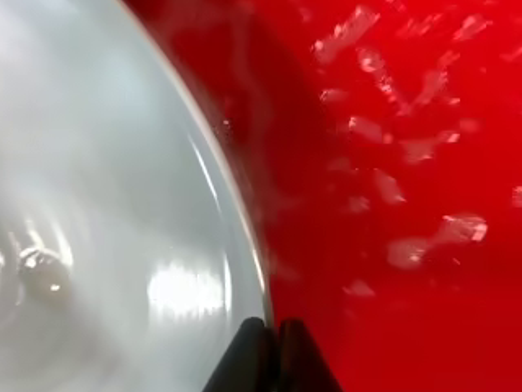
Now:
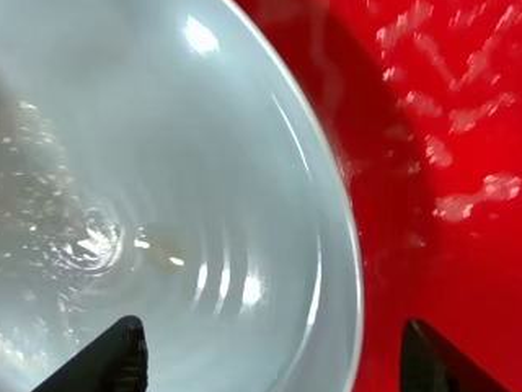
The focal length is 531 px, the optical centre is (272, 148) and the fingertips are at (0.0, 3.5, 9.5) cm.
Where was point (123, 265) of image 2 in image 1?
[5, 299]
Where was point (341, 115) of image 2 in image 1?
[270, 143]
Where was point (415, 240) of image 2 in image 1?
[361, 288]
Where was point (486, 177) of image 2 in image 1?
[445, 217]
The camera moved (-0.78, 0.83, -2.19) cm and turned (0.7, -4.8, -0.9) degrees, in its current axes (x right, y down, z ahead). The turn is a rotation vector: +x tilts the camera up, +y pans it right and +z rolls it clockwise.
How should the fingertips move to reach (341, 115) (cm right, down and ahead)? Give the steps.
Match in image 1: (270, 143)
Lens distortion: small
With the camera's turn undone = (270, 143) rotated by (-0.7, 4.8, 0.9) degrees = (315, 150)
Parallax in y = 150 - 115 = 35 px
Pixels from centre = 150 - 148 = 2 px
Depth = (focal length * move down - pixels from centre * move ahead) / parallax = (531 * 0.83 - 2 * (-2.19)) / 35 = (440.73 - (-4.38)) / 35 = 445.11 / 35 = 12.7 cm
Right of the camera = (x - centre x) * depth / focal length = (341 - 272) * 12.7 / 531 = 1.7 cm
Down from the camera = (y - centre y) * depth / focal length = (115 - 148) * 12.7 / 531 = -0.8 cm
Offset = (right, down, depth) - fingertips = (1.7, -0.8, 12.7) - (0.0, 3.5, 9.5) = (1.7, -4.3, 3.2) cm
If I closed now, would that point be between the fingertips? no
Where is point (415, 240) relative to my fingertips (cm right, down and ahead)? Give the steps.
Match in image 1: (361, 288)
Lens distortion: small
With the camera's turn undone = (361, 288) rotated by (-0.7, 4.8, 0.9) degrees = (406, 299)
Parallax in y = 299 - 240 = 59 px
Pixels from centre = 299 - 148 = 151 px
Depth = (focal length * move down - pixels from centre * move ahead) / parallax = (531 * 0.83 - 151 * (-2.19)) / 59 = (440.73 - (-330.69)) / 59 = 771.42 / 59 = 13.1 cm
Right of the camera = (x - centre x) * depth / focal length = (415 - 272) * 13.1 / 531 = 3.5 cm
Down from the camera = (y - centre y) * depth / focal length = (240 - 148) * 13.1 / 531 = 2.3 cm
Offset = (right, down, depth) - fingertips = (3.5, 2.3, 13.1) - (0.0, 3.5, 9.5) = (3.5, -1.2, 3.6) cm
If I closed now, would that point be between the fingertips? no
